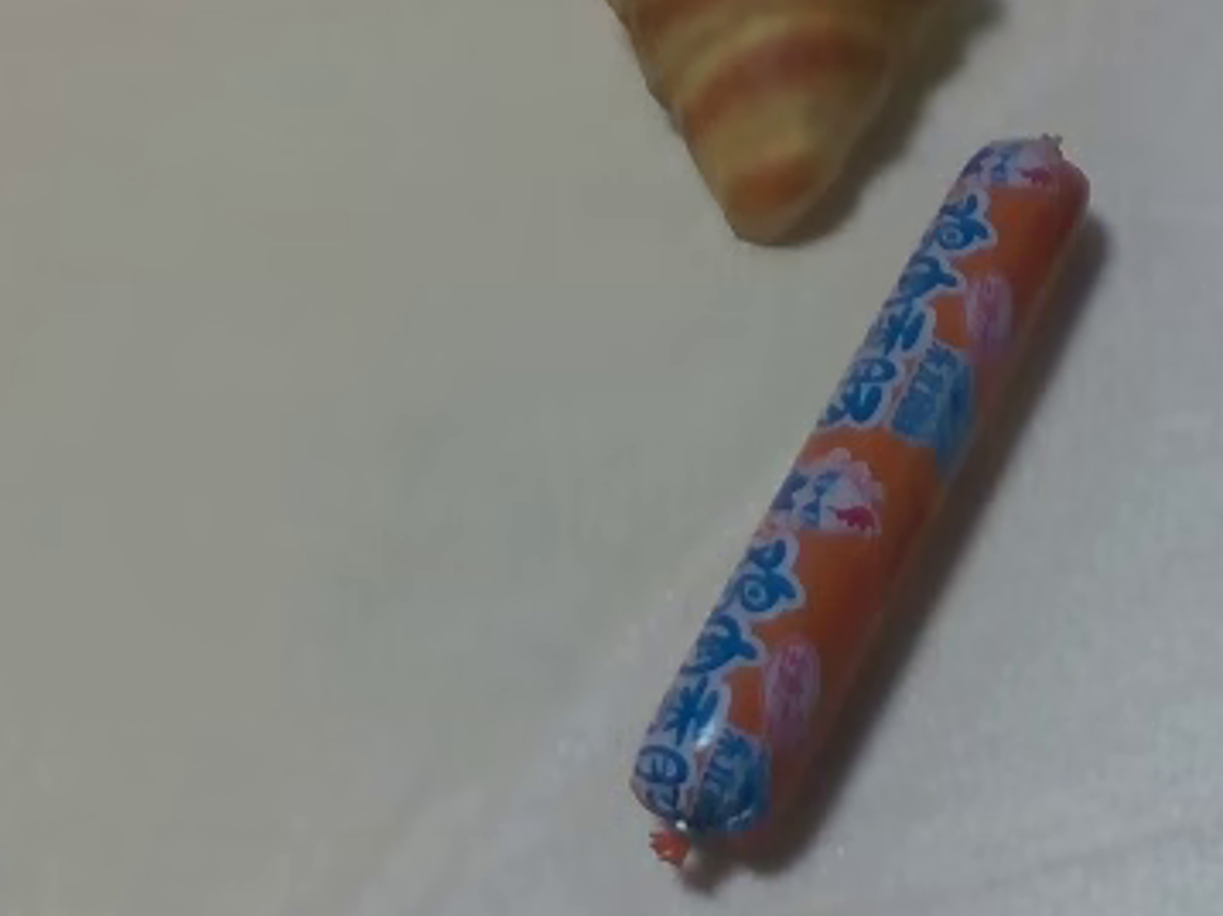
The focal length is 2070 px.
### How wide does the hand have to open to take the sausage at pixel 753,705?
Best guess: 2.8 cm.

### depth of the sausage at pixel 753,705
That's 36.1 cm.

